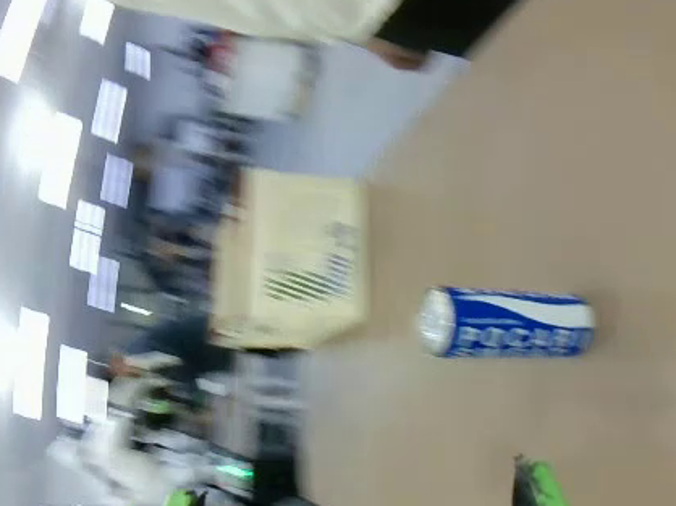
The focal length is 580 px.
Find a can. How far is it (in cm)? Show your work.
Pixel: (461, 322)
Endpoints: (506, 291), (506, 356)
Span in the image = 356 − 291 = 65 px
Real span ≈ 4.9 cm
Distance from the camera = focal length × real span / span in the image = 580 × 4.9 / 65 = 43.7 cm
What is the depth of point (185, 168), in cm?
451.8
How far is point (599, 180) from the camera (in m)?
0.444
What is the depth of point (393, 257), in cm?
84.7
